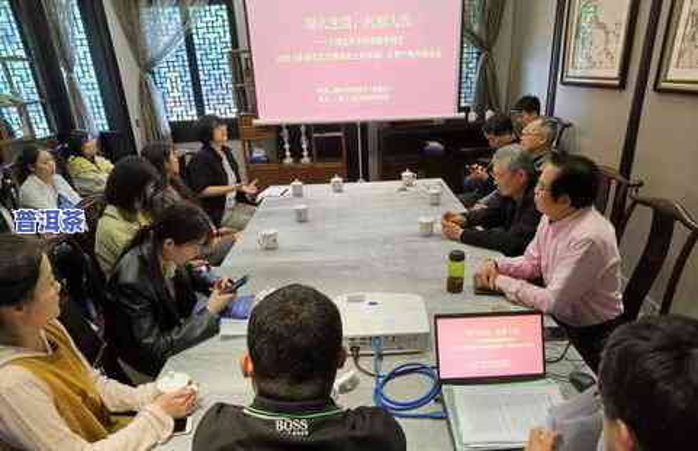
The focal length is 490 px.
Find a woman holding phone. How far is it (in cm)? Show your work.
Location: (163, 292)
Endpoints: (138, 380), (187, 202)
Size in pixels = √((187 − 138)² + (380 − 202)²) = 185 px
Actual size ≈ 72.6 cm
Depth = focal length × actual size ÷ size in pixels = 490 × 72.6 ÷ 185 = 192.3 cm
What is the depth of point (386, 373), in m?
1.62
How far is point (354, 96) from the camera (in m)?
4.05
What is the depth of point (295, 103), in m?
4.06
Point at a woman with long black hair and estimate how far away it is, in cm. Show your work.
Location: (180, 193)
Endpoints: (145, 145), (224, 258)
Size in pixels = √((224 − 145)² + (258 − 145)²) = 138 px
Actual size ≈ 91.2 cm
Depth = focal length × actual size ÷ size in pixels = 490 × 91.2 ÷ 138 = 323.8 cm
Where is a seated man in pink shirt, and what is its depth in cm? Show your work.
Location: (566, 258)
Endpoints: (557, 154), (592, 369)
Size in pixels = √((592 − 557)² + (369 − 154)²) = 218 px
Actual size ≈ 88.6 cm
Depth = focal length × actual size ÷ size in pixels = 490 × 88.6 ÷ 218 = 199.1 cm
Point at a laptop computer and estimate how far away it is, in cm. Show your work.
Location: (489, 347)
Endpoints: (436, 348), (544, 345)
Size in pixels = √((544 − 436)² + (348 − 345)²) = 108 px
Actual size ≈ 34.1 cm
Depth = focal length × actual size ÷ size in pixels = 490 × 34.1 ÷ 108 = 154.7 cm
